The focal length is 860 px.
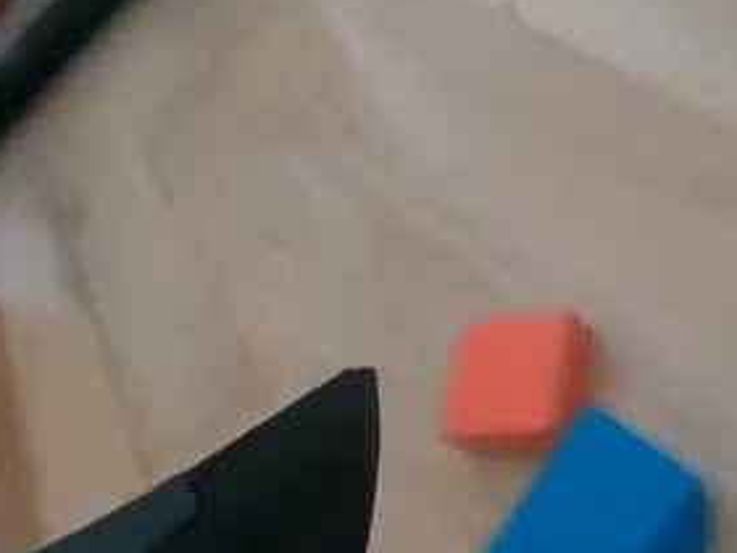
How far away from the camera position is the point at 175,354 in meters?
0.312

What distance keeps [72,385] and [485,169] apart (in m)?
0.187

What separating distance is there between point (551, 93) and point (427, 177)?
47mm

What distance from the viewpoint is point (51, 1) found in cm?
54.4

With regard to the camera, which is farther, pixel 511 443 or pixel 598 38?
pixel 598 38

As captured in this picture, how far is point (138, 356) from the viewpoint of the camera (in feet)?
1.072

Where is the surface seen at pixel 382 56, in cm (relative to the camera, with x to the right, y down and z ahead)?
(0.6, -8.4, 32.5)

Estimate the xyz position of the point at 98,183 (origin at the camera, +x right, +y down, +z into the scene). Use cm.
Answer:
(-12.6, -4.5, 42.5)

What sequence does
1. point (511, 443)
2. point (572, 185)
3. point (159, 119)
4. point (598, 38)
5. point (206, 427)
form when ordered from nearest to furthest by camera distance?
point (511, 443), point (572, 185), point (598, 38), point (206, 427), point (159, 119)

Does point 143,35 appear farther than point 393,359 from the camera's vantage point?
Yes

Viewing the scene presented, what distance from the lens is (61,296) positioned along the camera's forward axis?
0.387 m

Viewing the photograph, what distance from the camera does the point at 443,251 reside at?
0.251 meters

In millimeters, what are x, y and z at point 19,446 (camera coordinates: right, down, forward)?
(-131, 65, 347)

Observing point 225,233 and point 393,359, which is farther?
point 225,233

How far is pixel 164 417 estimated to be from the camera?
0.977 feet

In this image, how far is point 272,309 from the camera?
0.291 metres

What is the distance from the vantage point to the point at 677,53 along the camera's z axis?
0.228 meters

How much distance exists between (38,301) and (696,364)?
307mm

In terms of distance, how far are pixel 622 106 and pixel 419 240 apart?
0.072 metres

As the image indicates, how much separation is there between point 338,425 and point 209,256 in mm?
250

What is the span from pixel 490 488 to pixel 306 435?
4.93 inches

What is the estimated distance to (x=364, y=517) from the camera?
9.8 cm

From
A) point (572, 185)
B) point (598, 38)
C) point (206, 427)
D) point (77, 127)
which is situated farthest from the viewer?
point (77, 127)
